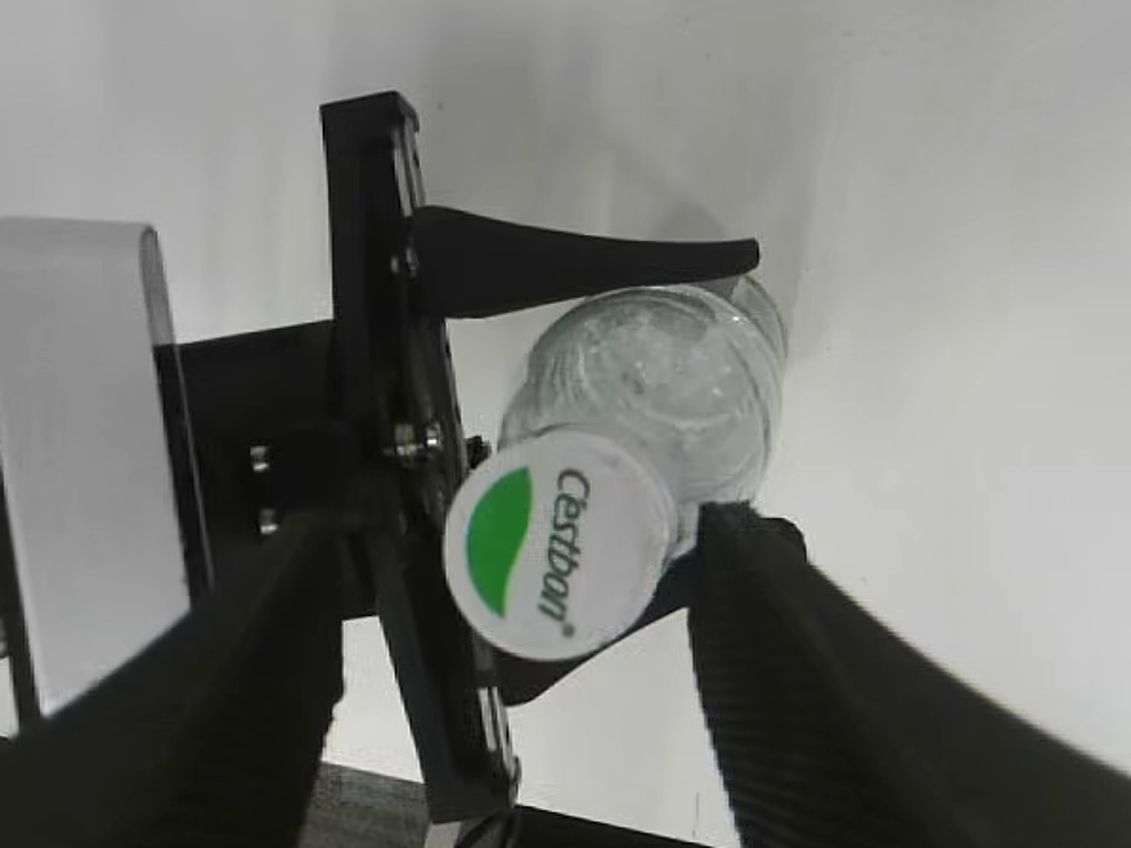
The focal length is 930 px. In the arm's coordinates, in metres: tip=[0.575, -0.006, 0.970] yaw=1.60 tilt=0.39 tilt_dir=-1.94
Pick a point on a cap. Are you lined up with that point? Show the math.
Cap: at (553, 549)
Going straight down, the gripper lands at: (556, 524)
Error right in the image ≈ 0.000 m
Error up in the image ≈ -0.004 m
Image right, in the arm's axes = (cos(yaw), sin(yaw)) = (cos(1.60), sin(1.60)) = (-0.029, 1.000)
Image up, in the arm's axes = (-sin(yaw), cos(yaw)) = (-1.000, -0.029)
Move = error right · image right + error up · image up = 0.000 · (-0.029, 1.000) + (-0.004) · (-1.000, -0.029) = (0.004, 0.000) m
Goal = tip + move = (0.575, -0.006) + (0.004, 0.000) = (0.579, -0.006) m
Distance to move = √(0.004² + 0.000²) = 0.004 m
Lined up (within 0.02 m)? 0.004 < 0.02, so yes
